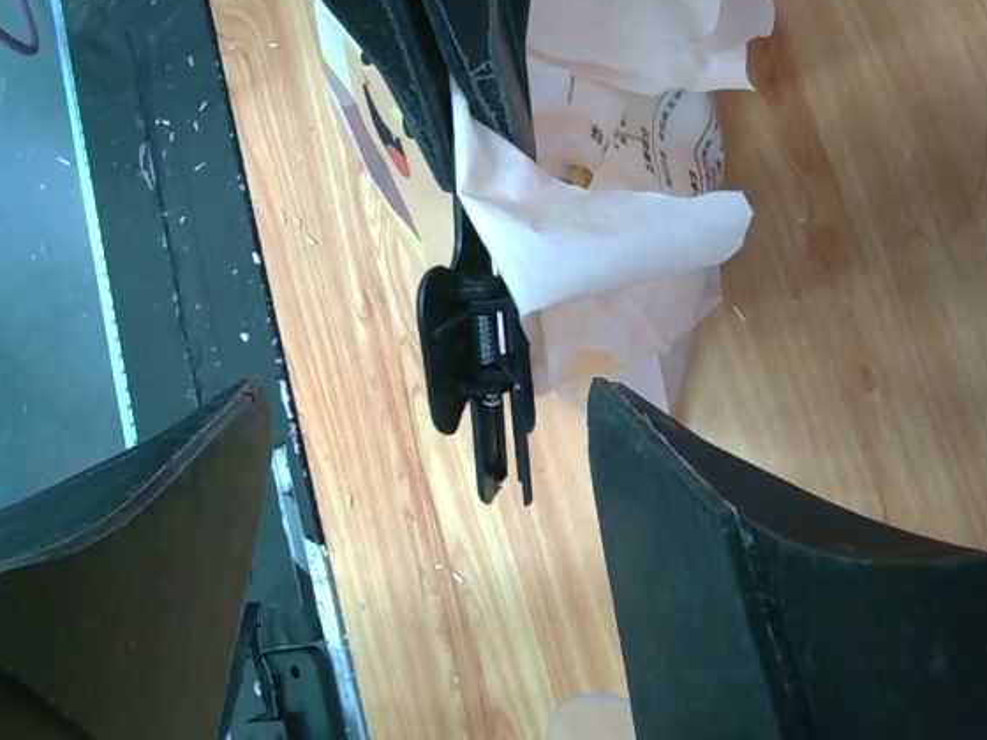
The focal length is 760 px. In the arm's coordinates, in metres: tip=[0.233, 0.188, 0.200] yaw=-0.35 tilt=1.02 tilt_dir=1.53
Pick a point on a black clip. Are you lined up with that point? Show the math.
Black clip: at (474, 342)
Spot straight below the gripper: (419, 402)
Error right in the image ≈ 0.014 m
Error up in the image ≈ 0.012 m
Image right, in the arm's axes = (cos(yaw), sin(yaw)) = (cos(-0.35), sin(-0.35)) = (0.939, -0.343)
Image up, in the arm's axes = (-sin(yaw), cos(yaw)) = (0.343, 0.939)
Move = error right × image right + error up × image up = 0.014 × (0.939, -0.343) + 0.012 × (0.343, 0.939) = (0.017, 0.006) m
Target = tip + move = (0.233, 0.188) + (0.017, 0.006) = (0.250, 0.194) m
Length of the move = √(0.017² + 0.006²) = 0.018 m
Lined up (within 0.02 m)? 0.018 < 0.02, so yes
